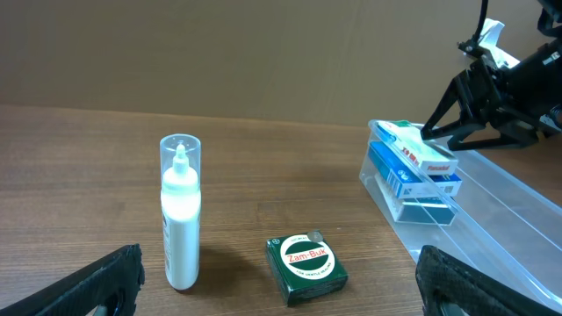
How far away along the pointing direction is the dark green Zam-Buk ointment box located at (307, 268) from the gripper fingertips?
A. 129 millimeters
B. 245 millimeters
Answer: A.
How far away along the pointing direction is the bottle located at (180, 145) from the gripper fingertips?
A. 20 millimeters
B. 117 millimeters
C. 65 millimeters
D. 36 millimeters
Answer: B.
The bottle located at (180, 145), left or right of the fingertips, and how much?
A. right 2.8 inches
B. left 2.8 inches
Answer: B.
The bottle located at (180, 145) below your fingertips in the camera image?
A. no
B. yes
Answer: A.
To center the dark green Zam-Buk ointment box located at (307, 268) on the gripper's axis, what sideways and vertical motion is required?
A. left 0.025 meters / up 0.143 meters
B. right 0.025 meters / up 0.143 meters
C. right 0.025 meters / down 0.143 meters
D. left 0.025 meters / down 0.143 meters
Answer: C.
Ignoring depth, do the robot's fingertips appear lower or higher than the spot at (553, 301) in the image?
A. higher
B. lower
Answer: A.
